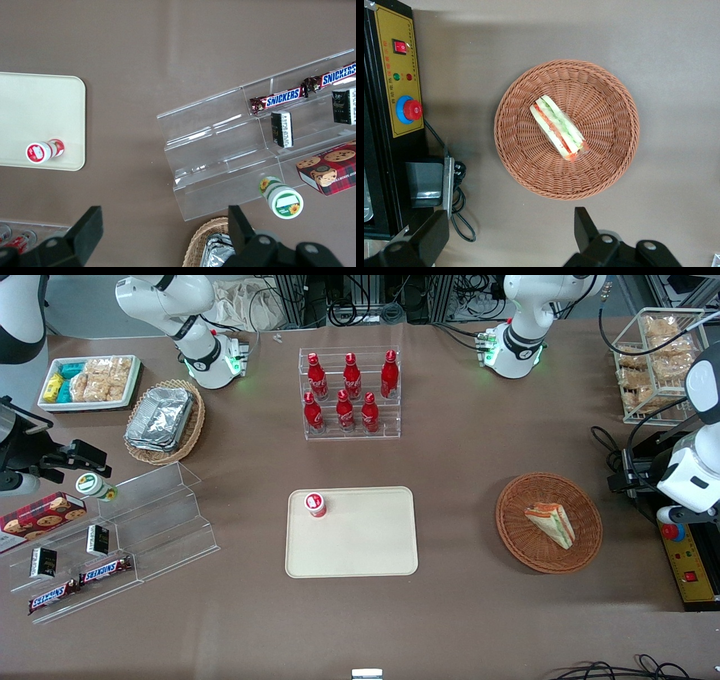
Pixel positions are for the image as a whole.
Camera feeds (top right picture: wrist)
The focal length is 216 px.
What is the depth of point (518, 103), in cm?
46.3
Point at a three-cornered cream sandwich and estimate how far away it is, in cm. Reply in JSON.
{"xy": [558, 128], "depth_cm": 39.1}
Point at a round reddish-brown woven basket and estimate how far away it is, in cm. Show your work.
Position in the image: (608, 161)
Edges: (494, 130), (639, 130)
Size in pixels = 639 − 494 = 145 px
True size ≈ 29.1 cm
Distance from the camera = focal length × true size ÷ size in pixels = 216 × 29.1 ÷ 145 = 43.3 cm
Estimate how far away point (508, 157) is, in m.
0.471
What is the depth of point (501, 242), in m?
0.583
